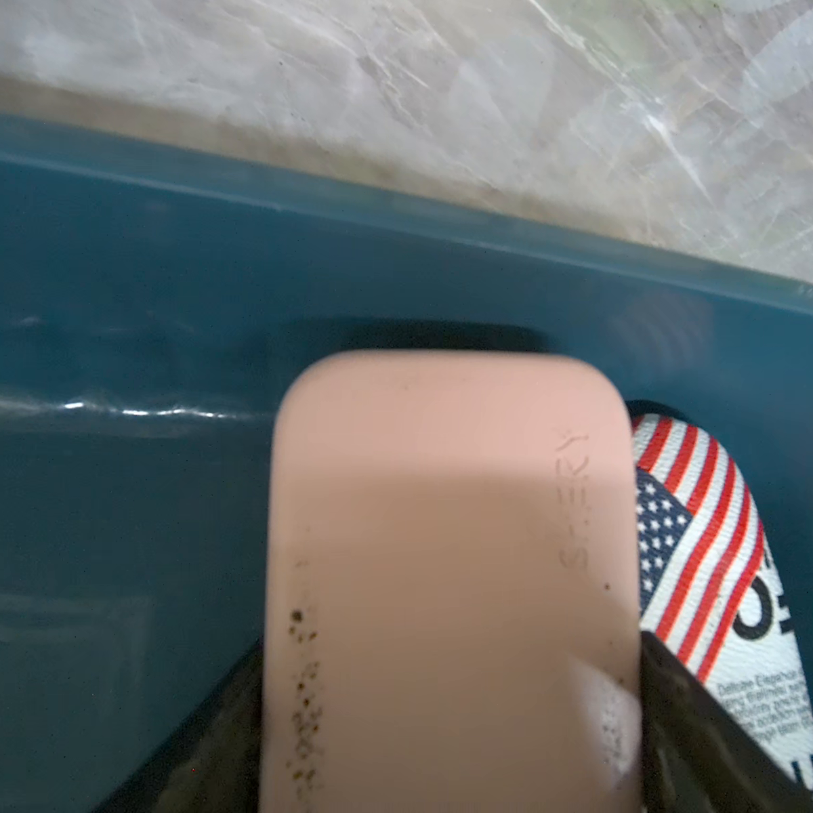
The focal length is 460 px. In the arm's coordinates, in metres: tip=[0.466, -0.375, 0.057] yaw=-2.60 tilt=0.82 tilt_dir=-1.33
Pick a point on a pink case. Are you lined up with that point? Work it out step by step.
Pink case: at (442, 528)
Spot straight below the gripper: (456, 659)
Error right in the image ~ -0.010 m
Error up in the image ~ 0.024 m
Image right, in the arm's axes = (cos(yaw), sin(yaw)) = (cos(-2.60), sin(-2.60)) = (-0.857, -0.516)
Image up, in the arm's axes = (-sin(yaw), cos(yaw)) = (0.516, -0.857)
Move = error right * image right + error up * image up = -0.010 * (-0.857, -0.516) + 0.024 * (0.516, -0.857) = (0.021, -0.015) m
Goal = tip + move = (0.466, -0.375) + (0.021, -0.015) = (0.487, -0.390) m
Length of the move = sqrt(0.021**2 + (-0.015)**2) = 0.026 m
Lined up (within 0.02 m)? 0.026 >= 0.02, so no
